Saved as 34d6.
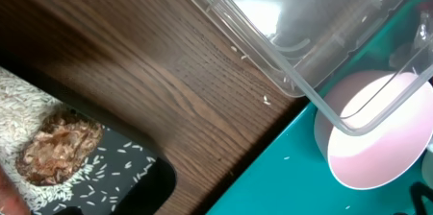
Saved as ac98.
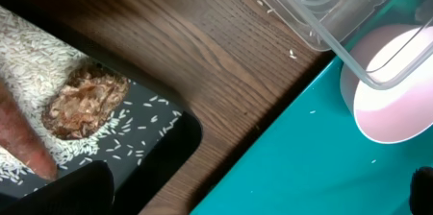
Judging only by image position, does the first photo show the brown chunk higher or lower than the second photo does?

Lower.

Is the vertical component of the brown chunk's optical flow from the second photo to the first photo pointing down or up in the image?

Down.

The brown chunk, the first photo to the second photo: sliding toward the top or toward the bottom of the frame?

Toward the top.

